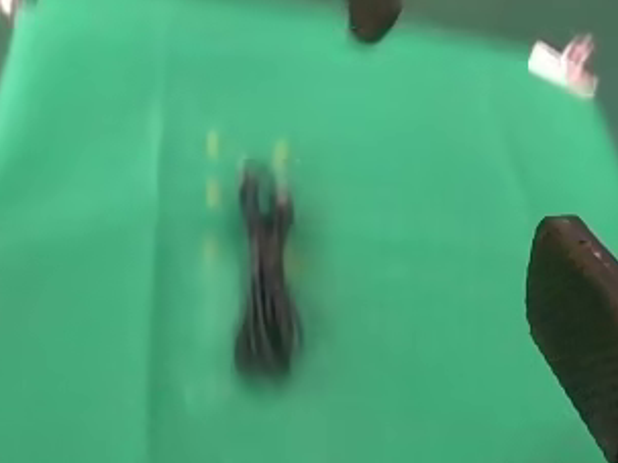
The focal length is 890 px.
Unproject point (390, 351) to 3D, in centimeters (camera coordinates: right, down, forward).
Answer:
(5.5, 8.5, 64.9)

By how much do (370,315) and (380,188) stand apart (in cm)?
13.2

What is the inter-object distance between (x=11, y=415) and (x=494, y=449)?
319 mm

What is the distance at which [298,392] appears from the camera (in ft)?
1.980

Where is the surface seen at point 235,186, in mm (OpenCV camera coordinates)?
(-60, -36, 702)

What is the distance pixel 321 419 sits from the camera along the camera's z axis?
59.5 centimetres

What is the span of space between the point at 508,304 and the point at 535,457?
126mm

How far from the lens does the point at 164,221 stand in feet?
2.166

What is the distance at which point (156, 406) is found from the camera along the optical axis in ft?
1.847

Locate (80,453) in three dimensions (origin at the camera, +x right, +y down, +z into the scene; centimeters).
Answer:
(-13.9, 13.5, 52.9)

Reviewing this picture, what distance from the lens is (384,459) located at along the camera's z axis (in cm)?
59.0

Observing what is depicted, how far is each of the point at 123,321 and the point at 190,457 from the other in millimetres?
104

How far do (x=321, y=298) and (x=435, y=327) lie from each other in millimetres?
87

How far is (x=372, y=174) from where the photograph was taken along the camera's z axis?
29.86 inches

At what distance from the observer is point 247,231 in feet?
2.220

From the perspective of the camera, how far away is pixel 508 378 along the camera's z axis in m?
0.662

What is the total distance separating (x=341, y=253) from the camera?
694 mm
